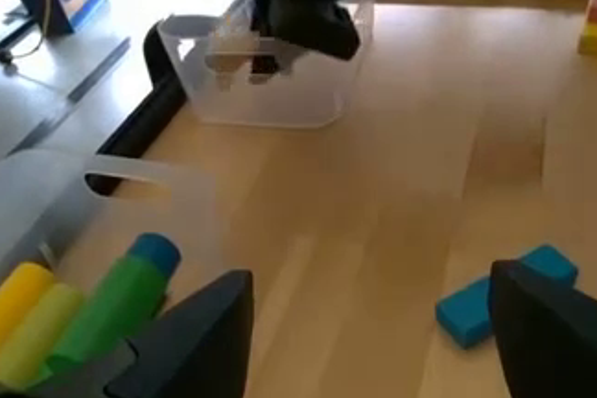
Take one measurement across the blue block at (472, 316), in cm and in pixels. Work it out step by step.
True size ≈ 2.6 cm
Opposite edges: (459, 292), (485, 338)
Apparent size = √((485 − 459)² + (338 − 292)²) = 53 px
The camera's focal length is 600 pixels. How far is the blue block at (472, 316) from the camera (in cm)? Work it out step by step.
Depth = focal length × true size / apparent size = 600 × 2.6 / 53 = 29.4 cm
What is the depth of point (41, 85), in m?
2.350
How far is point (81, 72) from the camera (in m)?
2.393
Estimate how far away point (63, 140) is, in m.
2.042
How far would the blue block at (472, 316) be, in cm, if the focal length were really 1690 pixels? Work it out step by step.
Depth = focal length × true size / apparent size = 1690 × 2.6 / 53 = 82.9 cm
